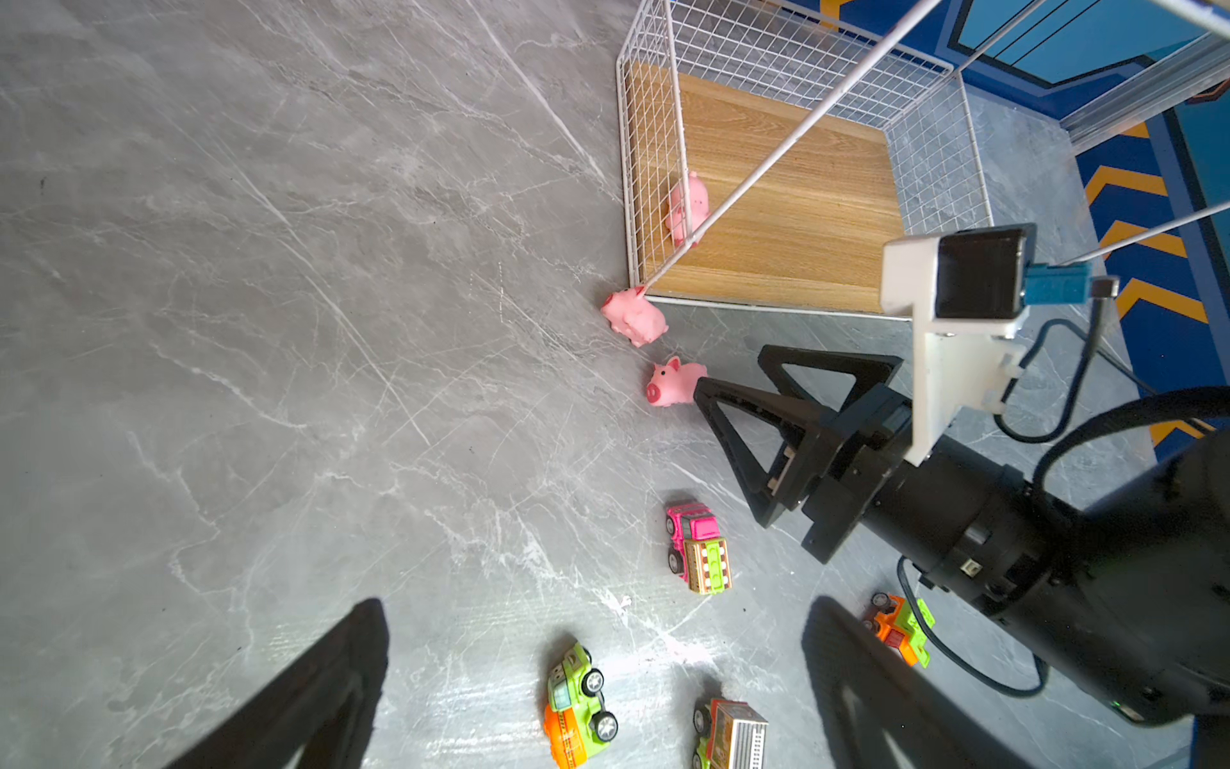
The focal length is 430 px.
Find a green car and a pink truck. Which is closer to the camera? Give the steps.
Green car: pixel (578, 725), depth ≈ 23.7 cm
Pink truck: pixel (698, 562), depth ≈ 27.0 cm
Comparison: 23.7 < 27.0
Closer to the camera: green car
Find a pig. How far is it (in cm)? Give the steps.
Location: (634, 316)
Endpoints: (617, 292), (651, 341)
Size in the image = √((651 - 617)² + (341 - 292)²) = 60 px
Physical size ≈ 3.9 cm
Depth = focal length · physical size / size in the image = 430 · 3.9 / 60 = 27.9 cm
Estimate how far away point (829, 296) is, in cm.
37.7
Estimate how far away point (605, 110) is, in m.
0.353
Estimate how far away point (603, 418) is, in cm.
30.3
